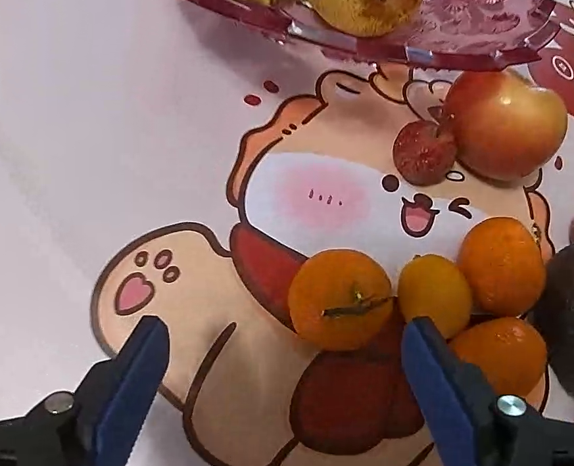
camera distance: point x=96, y=219 less than point x=77, y=44? -> yep
What is the distance between the camera and point x=372, y=429? -> roughly 15.2 centimetres
Tell me the distance from the viewpoint to point x=350, y=189. -> roughly 19.2 centimetres
Would you say point x=0, y=42 is behind point x=225, y=6, depth-wise, from the camera's view? -> yep
What depth does the camera see point x=25, y=307 at? -> roughly 14.9 centimetres
Quick check: how far is point x=225, y=6 from point x=77, y=44? -> roughly 13.2 centimetres
